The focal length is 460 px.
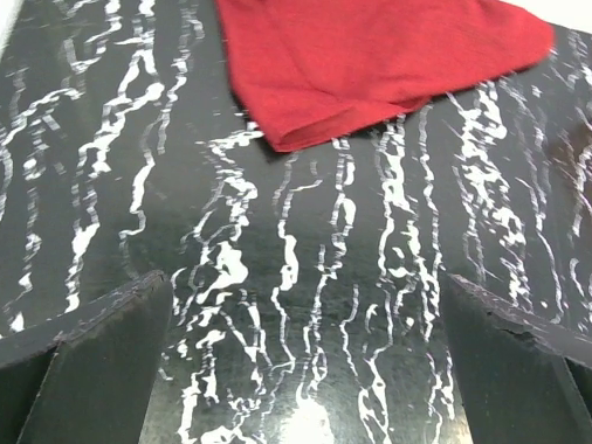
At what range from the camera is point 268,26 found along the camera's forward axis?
514 millimetres

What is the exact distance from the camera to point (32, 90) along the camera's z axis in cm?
42.8

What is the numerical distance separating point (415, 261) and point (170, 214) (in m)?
0.238

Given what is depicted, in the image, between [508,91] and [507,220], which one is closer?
[507,220]

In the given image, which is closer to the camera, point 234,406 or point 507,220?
point 234,406

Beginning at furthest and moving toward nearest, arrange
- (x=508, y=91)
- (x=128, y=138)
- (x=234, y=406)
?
(x=508, y=91) → (x=128, y=138) → (x=234, y=406)

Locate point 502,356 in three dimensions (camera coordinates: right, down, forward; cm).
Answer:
(4.8, 3.1, 10.2)

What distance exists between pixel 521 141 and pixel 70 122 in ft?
1.602

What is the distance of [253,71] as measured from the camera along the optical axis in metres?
0.483

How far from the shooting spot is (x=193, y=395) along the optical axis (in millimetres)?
363

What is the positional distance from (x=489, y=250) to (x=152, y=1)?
44.6 centimetres

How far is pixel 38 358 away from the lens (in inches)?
3.08

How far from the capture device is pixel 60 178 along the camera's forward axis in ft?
1.324

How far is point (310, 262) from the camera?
1.390 ft

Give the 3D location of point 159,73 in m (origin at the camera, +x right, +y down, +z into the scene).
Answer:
(-0.137, -0.150, 0.463)

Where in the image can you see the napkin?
[336,47]

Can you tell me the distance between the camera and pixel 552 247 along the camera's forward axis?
1.602 ft

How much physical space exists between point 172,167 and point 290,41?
0.674 feet
